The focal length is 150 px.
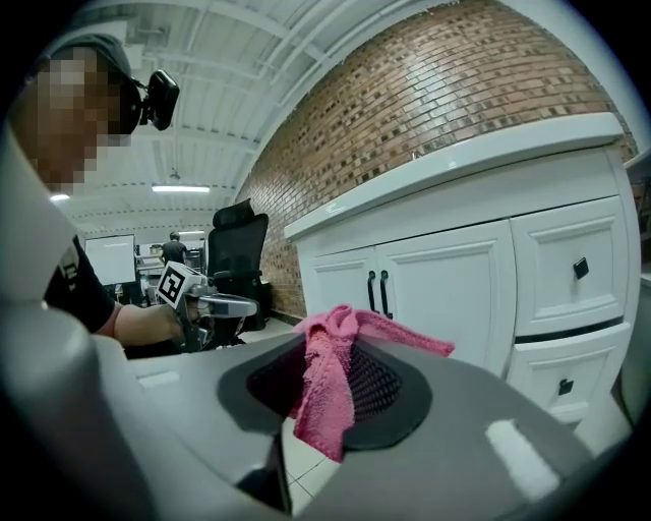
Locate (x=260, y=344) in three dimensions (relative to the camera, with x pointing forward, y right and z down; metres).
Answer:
(0.076, -0.037, 0.049)

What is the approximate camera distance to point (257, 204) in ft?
7.268

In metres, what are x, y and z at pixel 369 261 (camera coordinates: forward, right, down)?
(0.400, 0.114, 0.010)

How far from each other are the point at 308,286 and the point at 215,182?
3.975 meters

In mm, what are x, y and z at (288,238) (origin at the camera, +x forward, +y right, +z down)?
(604, -156, -75)

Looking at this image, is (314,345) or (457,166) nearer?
(314,345)

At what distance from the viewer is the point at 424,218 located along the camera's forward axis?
289 millimetres

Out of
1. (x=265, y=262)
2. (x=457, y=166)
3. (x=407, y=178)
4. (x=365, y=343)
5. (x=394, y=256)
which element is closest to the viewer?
(x=365, y=343)

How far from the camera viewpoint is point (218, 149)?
6.756ft

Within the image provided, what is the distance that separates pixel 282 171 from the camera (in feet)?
5.300

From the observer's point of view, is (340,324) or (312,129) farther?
(312,129)

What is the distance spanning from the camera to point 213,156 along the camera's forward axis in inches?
85.90

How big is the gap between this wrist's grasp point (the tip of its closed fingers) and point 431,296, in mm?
301

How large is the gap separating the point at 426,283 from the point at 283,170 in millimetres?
1831

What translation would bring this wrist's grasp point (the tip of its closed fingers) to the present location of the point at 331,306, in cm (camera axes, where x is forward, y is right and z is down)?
(41.3, 2.1, 12.0)

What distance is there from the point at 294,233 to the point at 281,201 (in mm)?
1300

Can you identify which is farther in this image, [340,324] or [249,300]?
[249,300]

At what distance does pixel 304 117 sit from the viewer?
1.270 metres

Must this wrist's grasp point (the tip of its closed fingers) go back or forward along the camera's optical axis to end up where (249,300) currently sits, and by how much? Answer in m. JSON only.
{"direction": "forward", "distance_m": 0.147}

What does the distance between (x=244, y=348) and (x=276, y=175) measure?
6.793 feet

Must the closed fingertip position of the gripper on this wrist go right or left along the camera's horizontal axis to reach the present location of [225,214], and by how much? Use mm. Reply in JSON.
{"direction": "left", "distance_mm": 740}

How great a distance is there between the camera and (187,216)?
3333 mm

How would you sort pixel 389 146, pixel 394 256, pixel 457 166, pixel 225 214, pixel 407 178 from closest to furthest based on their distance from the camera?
1. pixel 457 166
2. pixel 407 178
3. pixel 394 256
4. pixel 389 146
5. pixel 225 214

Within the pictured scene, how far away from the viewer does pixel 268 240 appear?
2.005 meters

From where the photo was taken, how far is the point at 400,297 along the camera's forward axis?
0.344m

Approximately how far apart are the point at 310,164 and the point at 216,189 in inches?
129.54

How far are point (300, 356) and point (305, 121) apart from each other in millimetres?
1875
